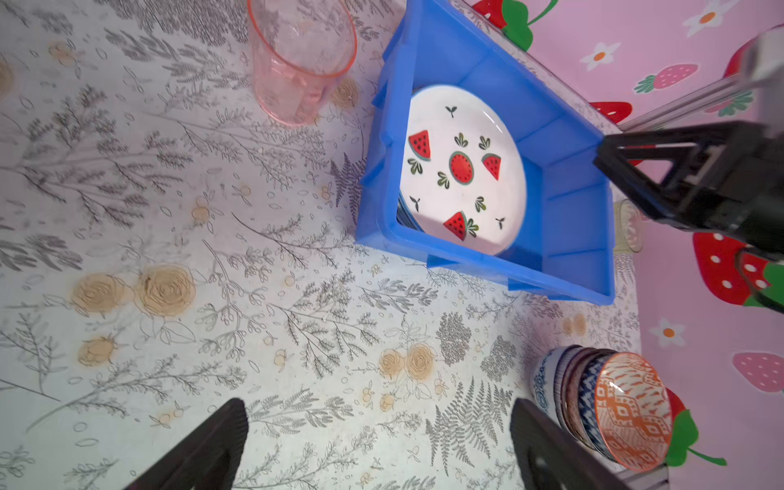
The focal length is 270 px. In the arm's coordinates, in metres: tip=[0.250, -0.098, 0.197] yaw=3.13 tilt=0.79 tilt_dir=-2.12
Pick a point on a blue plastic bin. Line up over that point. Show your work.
Blue plastic bin: pixel (556, 262)
Spot straight below the gripper: (285, 350)
Gap right in the picture ≈ 0.400 m
Gap up in the picture ≈ 0.105 m
Picture right, in the arm's axes = (cos(yaw), sin(yaw)) = (cos(3.13), sin(3.13)) = (-1.000, 0.012)
Picture up, in the arm's axes = (-sin(yaw), cos(yaw)) = (-0.012, -1.000)
Move = gap right × picture right + gap up × picture up = 0.400 × (-1.000, 0.012) + 0.105 × (-0.012, -1.000) = (-0.401, -0.100) m
Goal = tip + move = (0.250, -0.098) + (-0.401, -0.100) = (-0.151, -0.198) m
Length of the move = √((-0.401)² + (-0.100)²) = 0.413 m
Lined up before the move (within 0.02 m)? 0.413 ≥ 0.02, so no
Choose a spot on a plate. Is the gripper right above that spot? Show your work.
Plate: pixel (464, 192)
Spot straight below the gripper: (285, 350)
Gap right in the picture ≈ 0.199 m
Gap up in the picture ≈ 0.171 m
Picture right, in the arm's axes = (cos(yaw), sin(yaw)) = (cos(3.13), sin(3.13)) = (-1.000, 0.012)
Picture up, in the arm's axes = (-sin(yaw), cos(yaw)) = (-0.012, -1.000)
Move = gap right × picture right + gap up × picture up = 0.199 × (-1.000, 0.012) + 0.171 × (-0.012, -1.000) = (-0.201, -0.169) m
Goal = tip + move = (0.250, -0.098) + (-0.201, -0.169) = (0.049, -0.267) m
Length of the move = √((-0.201)² + (-0.169)²) = 0.263 m
Lined up (within 0.02 m)? 0.263 ≥ 0.02, so no
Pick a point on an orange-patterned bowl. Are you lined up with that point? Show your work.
Orange-patterned bowl: pixel (633, 402)
Spot straight below the gripper: (285, 350)
Gap right in the picture ≈ 0.421 m
Gap up in the picture ≈ -0.074 m
Picture right, in the arm's axes = (cos(yaw), sin(yaw)) = (cos(3.13), sin(3.13)) = (-1.000, 0.012)
Picture up, in the arm's axes = (-sin(yaw), cos(yaw)) = (-0.012, -1.000)
Move = gap right × picture right + gap up × picture up = 0.421 × (-1.000, 0.012) + (-0.074) × (-0.012, -1.000) = (-0.420, 0.079) m
Goal = tip + move = (0.250, -0.098) + (-0.420, 0.079) = (-0.170, -0.019) m
Length of the move = √((-0.420)² + 0.079²) = 0.427 m
Lined up (within 0.02 m)? 0.427 ≥ 0.02, so no
